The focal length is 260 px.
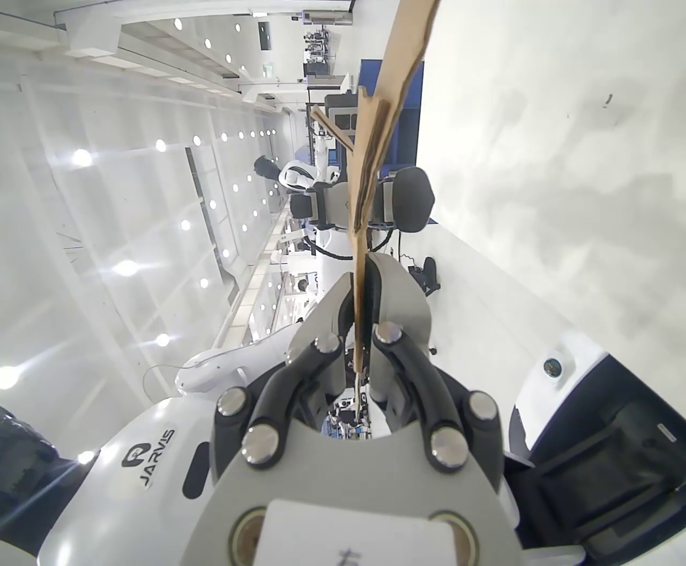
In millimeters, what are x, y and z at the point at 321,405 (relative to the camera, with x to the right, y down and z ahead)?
(-11, 45, 82)

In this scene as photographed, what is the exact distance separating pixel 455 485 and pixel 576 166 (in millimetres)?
319

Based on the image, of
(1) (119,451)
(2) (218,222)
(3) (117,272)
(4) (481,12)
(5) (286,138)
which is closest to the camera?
(1) (119,451)

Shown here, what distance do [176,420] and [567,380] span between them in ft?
2.696

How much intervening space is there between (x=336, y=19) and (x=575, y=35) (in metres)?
6.246

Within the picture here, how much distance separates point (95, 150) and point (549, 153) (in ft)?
15.849

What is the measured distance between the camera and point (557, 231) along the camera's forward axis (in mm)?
279

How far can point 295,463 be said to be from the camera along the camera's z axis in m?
0.055

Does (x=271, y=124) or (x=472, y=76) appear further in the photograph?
(x=271, y=124)

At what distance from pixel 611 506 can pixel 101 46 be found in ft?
17.967

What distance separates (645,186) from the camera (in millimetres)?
194

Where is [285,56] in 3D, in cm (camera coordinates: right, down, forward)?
(-180.1, -532.5, 624.4)

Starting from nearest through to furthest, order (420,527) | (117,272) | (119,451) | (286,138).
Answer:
(420,527)
(119,451)
(117,272)
(286,138)

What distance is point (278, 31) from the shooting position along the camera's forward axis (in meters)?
5.951

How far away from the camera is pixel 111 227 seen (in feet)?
10.382

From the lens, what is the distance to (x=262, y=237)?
694.9 cm

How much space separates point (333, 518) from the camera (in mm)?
45

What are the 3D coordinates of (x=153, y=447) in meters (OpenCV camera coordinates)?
(-0.260, 0.230, 0.293)

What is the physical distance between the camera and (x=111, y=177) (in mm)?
3250

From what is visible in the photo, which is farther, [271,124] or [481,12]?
[271,124]

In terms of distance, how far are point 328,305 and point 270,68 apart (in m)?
8.388

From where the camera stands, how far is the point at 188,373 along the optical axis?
48.6 centimetres

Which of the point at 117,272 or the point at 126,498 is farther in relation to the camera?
the point at 117,272
